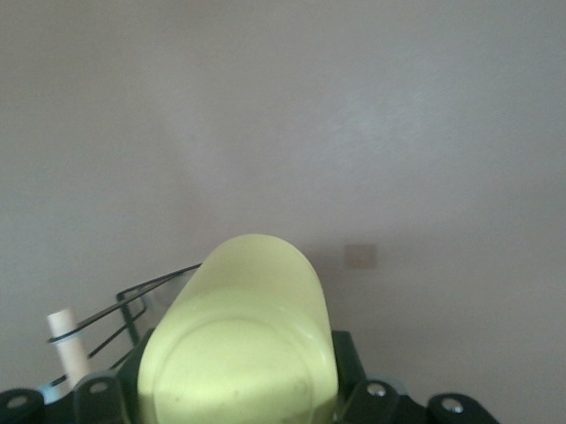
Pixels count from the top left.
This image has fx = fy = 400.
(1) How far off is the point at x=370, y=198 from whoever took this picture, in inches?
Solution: 14.8 in
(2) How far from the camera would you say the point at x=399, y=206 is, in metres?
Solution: 0.372 m
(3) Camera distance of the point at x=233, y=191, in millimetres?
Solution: 395 mm
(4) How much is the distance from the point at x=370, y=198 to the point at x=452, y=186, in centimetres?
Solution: 7.5 cm
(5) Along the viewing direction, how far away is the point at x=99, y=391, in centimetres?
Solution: 11.2 cm
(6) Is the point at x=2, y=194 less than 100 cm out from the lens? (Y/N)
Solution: Y
